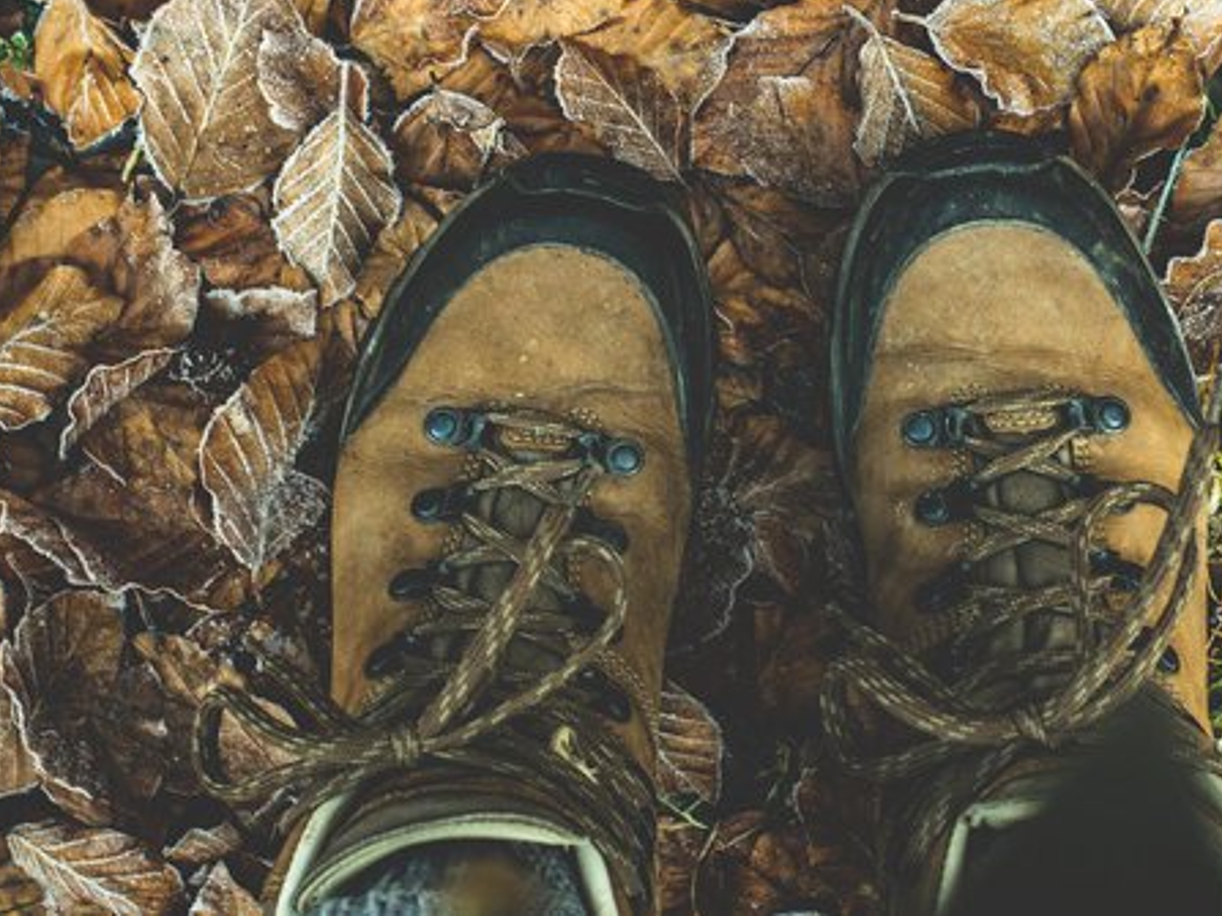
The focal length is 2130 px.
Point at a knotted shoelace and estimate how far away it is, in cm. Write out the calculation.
Position in the image: (479, 674)
Opposite edges: (244, 805), (611, 548)
Apparent span = √((611 - 244)² + (805 - 548)²) = 448 px
Actual span ≈ 12.5 cm
Distance from the camera = focal length × actual span / apparent span = 2130 × 12.5 / 448 = 59.4 cm
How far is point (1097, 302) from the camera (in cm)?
65.9
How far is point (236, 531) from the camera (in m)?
0.651
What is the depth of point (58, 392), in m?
0.644
